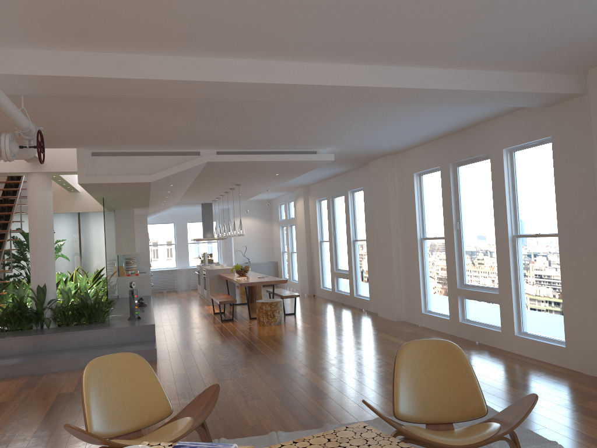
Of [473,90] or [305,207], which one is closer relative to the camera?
[473,90]

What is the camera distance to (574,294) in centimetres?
503

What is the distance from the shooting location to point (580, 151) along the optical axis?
16.0ft

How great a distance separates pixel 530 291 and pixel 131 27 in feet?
15.8

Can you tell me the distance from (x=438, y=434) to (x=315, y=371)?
2.90 meters

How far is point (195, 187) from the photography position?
10006mm

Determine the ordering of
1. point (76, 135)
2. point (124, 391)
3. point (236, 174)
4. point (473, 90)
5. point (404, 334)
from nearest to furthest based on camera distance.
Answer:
point (124, 391) < point (473, 90) < point (76, 135) < point (404, 334) < point (236, 174)

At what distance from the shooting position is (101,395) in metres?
3.24

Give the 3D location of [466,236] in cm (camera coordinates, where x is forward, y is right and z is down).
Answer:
(682, 221, 17)

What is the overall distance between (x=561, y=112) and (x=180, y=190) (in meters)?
6.81

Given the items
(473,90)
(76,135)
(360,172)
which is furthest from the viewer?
(360,172)

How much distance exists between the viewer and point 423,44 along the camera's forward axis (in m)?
3.76

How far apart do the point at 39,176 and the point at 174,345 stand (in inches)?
121

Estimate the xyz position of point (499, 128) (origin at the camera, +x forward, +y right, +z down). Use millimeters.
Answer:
(5974, 2321, -1108)

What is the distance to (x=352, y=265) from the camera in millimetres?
10427

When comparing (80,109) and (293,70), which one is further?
(80,109)

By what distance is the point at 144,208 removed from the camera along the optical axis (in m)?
11.3

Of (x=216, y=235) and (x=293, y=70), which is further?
(x=216, y=235)

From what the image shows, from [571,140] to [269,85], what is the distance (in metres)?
3.04

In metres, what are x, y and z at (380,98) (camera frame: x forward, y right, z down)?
(4.53, 0.72, -1.10)

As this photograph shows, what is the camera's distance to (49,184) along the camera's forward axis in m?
7.45

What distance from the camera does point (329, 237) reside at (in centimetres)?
1164

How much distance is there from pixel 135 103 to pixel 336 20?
7.00ft
